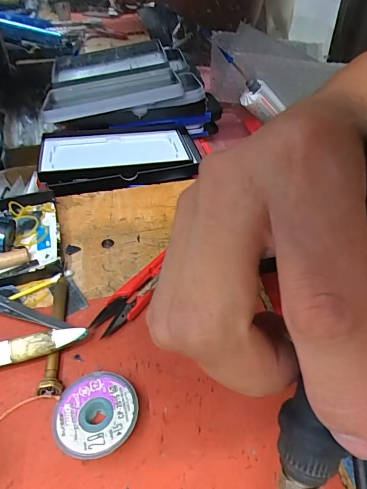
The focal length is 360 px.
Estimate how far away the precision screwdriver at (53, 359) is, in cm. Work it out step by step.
Edges: (65, 277), (46, 395)
Physical span across the line of sight ≈ 8.0 cm
Span in pixels = sqrt((65 - 46)^2 + (395 - 277)^2) = 120 px
Depth = focal length * physical span / span in pixels = 360 * 8.0 / 120 = 24.0 cm
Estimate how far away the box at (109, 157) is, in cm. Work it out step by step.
Edges: (37, 166), (201, 155)
Physical span across the line of sight ≈ 20.2 cm
Span in pixels = sqrt((201 - 37)^2 + (166 - 155)^2) = 164 px
Depth = focal length * physical span / span in pixels = 360 * 20.2 / 164 = 44.3 cm
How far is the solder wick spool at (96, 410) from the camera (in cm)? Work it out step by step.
Edges: (95, 372), (95, 459)
Physical span across the line of sight ≈ 4.8 cm
Span in pixels = 459 - 372 = 87 px
Depth = focal length * physical span / span in pixels = 360 * 4.8 / 87 = 19.9 cm
